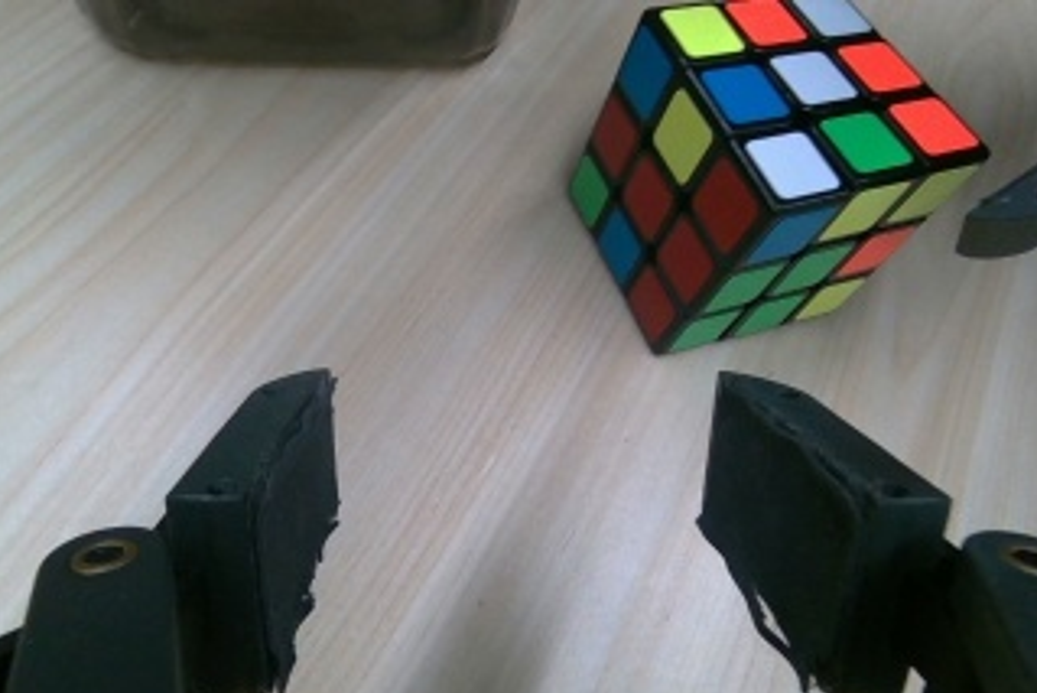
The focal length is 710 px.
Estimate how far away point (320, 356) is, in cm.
16.5
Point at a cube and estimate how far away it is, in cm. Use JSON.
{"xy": [765, 167], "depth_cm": 13.2}
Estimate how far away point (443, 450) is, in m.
0.158
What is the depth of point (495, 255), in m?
0.186
